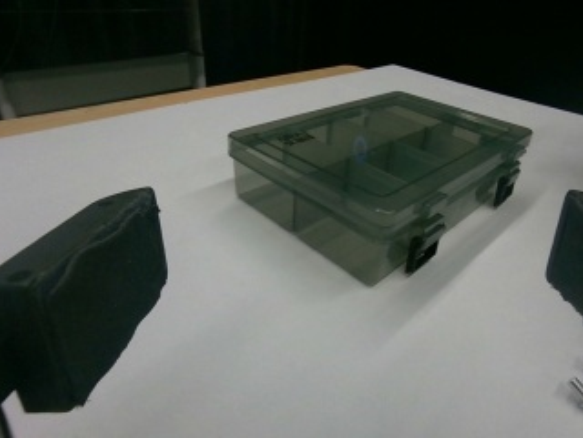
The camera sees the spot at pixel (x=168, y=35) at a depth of 201.8 centimetres.
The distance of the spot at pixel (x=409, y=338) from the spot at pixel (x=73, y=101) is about 167.7 centimetres.
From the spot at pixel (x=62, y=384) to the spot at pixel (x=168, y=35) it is 224.0 centimetres.
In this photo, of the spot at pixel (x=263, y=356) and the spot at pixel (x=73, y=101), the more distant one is the spot at pixel (x=73, y=101).
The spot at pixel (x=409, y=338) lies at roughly 18.8 centimetres from the camera.
